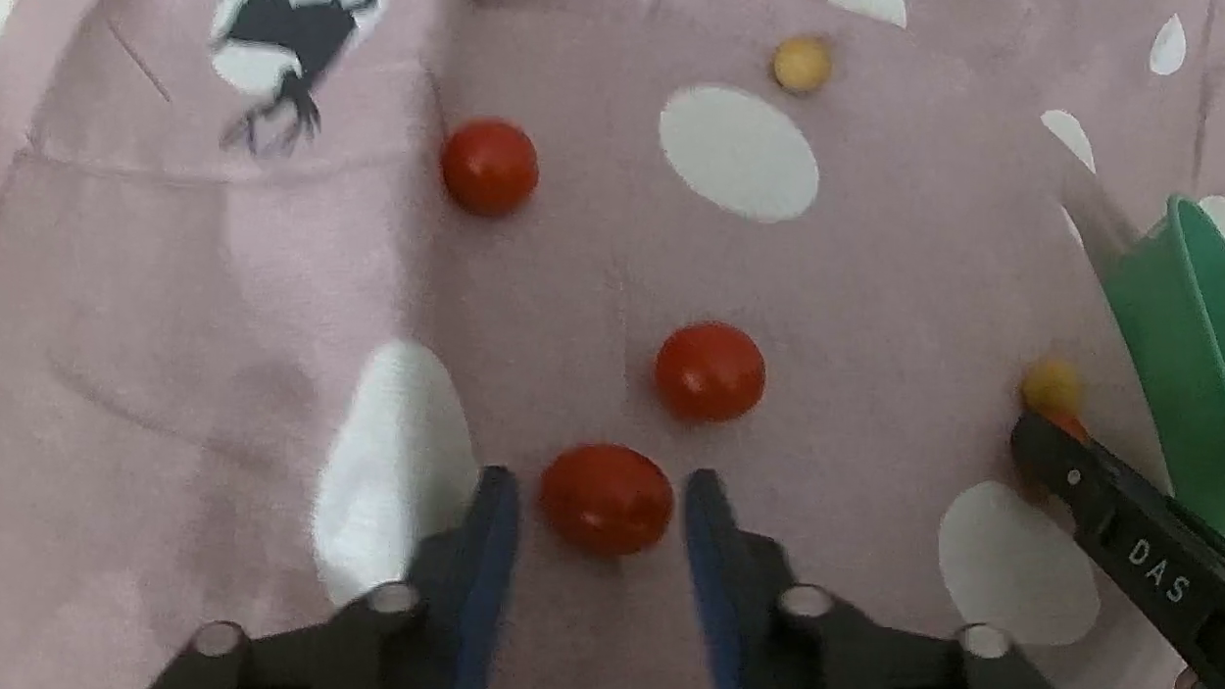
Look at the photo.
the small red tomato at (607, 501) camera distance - 13 centimetres.
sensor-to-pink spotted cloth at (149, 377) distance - 13 centimetres.
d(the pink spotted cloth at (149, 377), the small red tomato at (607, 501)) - 13 centimetres.
